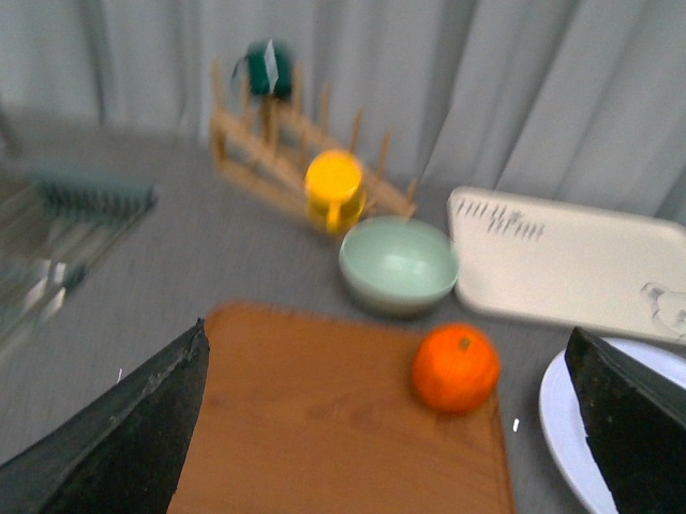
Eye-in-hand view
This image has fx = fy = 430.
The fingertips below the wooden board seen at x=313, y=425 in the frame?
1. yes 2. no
2. no

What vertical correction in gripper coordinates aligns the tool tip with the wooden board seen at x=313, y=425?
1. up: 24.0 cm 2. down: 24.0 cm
2. down: 24.0 cm

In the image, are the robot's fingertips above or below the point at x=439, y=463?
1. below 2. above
2. above

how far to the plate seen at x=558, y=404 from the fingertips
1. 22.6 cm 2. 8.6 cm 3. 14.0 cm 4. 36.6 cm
4. 36.6 cm

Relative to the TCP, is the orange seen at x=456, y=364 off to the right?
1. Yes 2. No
1. Yes

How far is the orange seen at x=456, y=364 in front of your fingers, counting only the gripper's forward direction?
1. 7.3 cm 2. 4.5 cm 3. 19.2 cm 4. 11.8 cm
3. 19.2 cm

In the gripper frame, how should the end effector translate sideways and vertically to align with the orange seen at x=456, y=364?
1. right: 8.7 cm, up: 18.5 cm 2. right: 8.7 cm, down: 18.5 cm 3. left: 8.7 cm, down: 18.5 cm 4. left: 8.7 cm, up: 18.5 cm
2. right: 8.7 cm, down: 18.5 cm

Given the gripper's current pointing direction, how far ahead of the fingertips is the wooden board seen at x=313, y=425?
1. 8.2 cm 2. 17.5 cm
2. 17.5 cm

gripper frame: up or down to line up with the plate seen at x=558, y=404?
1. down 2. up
1. down

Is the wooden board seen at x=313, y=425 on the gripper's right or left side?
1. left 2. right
1. left

